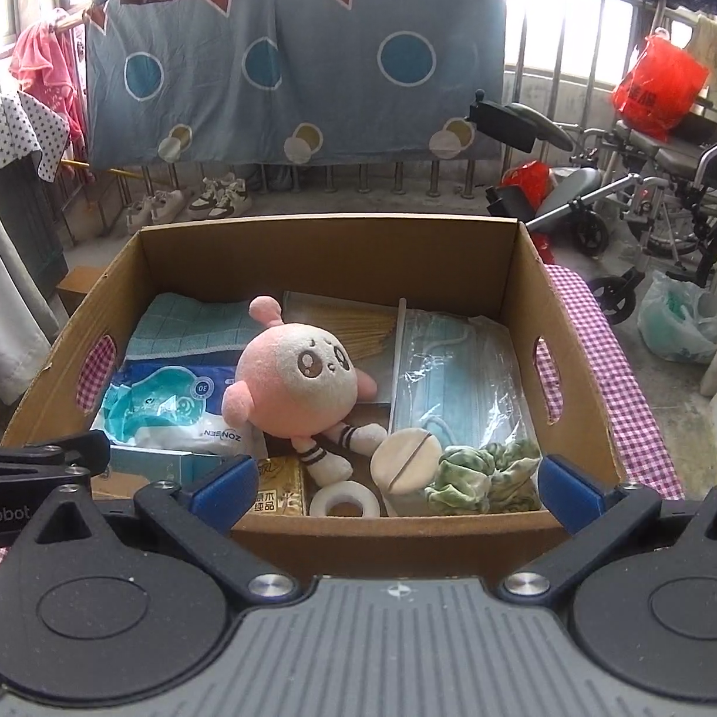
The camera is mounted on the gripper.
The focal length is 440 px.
Query: For a person standing where the camera is and facing the same way, which hand, right or left, is nearer to the wheelchair?
Result: Right.
Query: Seen from the camera, which direction should I sweep my arm to get from the pink plush doll over to the wheelchair: right or left?
Result: Right.
Query: When swapping the tape roll and the green scrunchie, which object travels toward the right of the frame: the green scrunchie or the tape roll?
Result: The tape roll.
Query: Does moving the tape roll leftward, as the camera sees it, eat into the gap between it and the green scrunchie?
Result: No.
Query: If the arm is centered on the blue-white wipes pack and needs to be centered on the round beige puff, does it move right or left in the camera view?
Result: Right.
Query: Which way would you flick the yellow packet at (x=280, y=488), right or left from the camera's view, to widen its gap to the round beige puff?
Result: Left.
